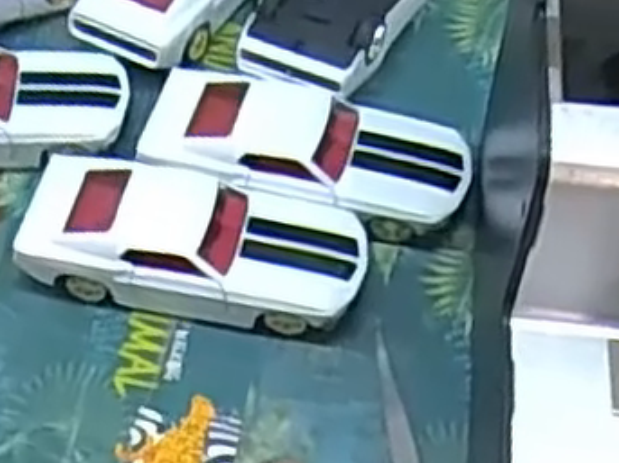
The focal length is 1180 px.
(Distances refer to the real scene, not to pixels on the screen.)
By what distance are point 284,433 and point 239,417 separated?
1.7 cm

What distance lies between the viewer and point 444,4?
55.5cm

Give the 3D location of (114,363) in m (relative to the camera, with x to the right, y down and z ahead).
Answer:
(-0.072, 0.049, 0.435)

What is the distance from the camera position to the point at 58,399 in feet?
1.400

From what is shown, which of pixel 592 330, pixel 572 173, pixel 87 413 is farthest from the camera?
pixel 87 413

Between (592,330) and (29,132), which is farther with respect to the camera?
(29,132)

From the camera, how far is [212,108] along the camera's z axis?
477 mm

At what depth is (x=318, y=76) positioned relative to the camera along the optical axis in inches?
19.01

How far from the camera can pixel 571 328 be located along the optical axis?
355mm

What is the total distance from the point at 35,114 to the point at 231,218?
0.332 ft

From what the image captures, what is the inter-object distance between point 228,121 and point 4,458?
0.514ft

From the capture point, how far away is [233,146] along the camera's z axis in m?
0.458

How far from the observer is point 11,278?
0.458 metres

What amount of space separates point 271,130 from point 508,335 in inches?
5.82

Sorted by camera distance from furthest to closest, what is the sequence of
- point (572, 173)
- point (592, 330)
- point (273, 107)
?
point (273, 107) > point (592, 330) > point (572, 173)

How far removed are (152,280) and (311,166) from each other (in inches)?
3.02

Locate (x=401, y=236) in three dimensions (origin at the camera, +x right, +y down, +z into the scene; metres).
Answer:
(0.036, 0.002, 0.469)

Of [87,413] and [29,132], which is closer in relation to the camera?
[87,413]

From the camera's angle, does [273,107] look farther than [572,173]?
Yes

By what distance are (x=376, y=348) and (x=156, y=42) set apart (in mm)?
166

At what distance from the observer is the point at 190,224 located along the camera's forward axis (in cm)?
43.4

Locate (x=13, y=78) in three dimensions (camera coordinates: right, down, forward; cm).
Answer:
(-12.6, -6.6, 49.3)

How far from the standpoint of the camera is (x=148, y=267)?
43.1cm
